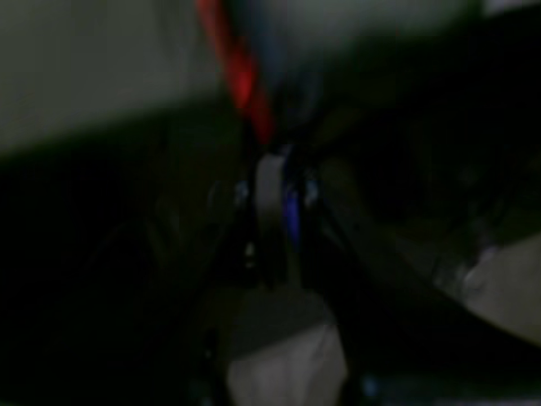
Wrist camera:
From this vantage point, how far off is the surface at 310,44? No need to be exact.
7 inches

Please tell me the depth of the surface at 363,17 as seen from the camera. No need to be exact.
7 inches

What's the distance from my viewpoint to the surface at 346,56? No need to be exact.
7 inches

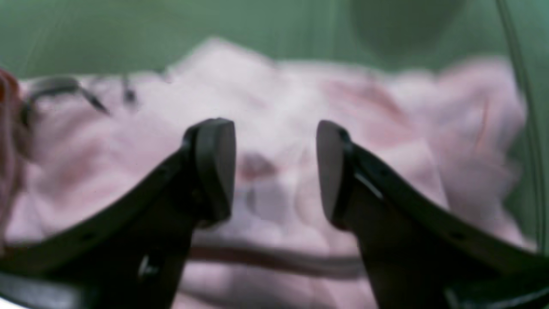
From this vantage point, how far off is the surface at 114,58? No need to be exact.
7 inches

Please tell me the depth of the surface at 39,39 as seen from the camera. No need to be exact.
8 inches

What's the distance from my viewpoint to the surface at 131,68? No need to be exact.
7 inches

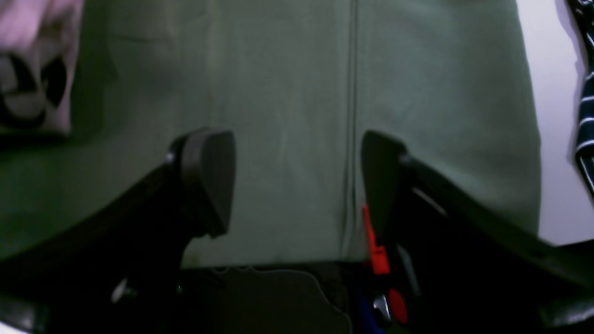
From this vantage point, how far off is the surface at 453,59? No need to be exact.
10 inches

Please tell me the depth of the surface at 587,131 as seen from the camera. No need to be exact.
10 inches

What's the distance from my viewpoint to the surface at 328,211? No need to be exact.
8 inches

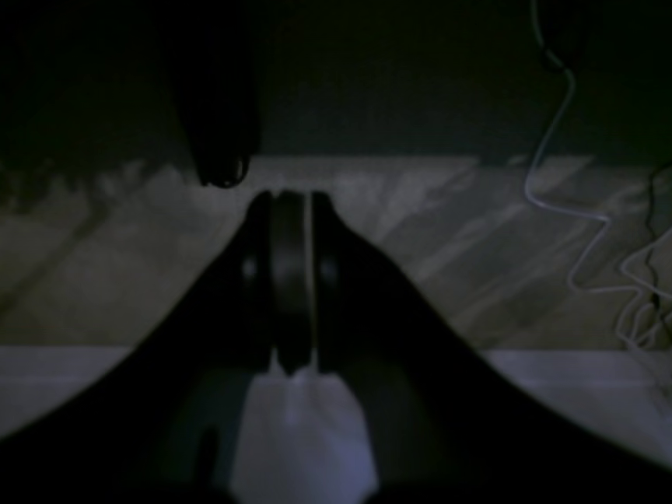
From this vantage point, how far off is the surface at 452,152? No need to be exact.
30 inches

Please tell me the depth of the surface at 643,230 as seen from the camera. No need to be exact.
37 inches

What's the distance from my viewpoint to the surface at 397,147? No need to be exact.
29 inches

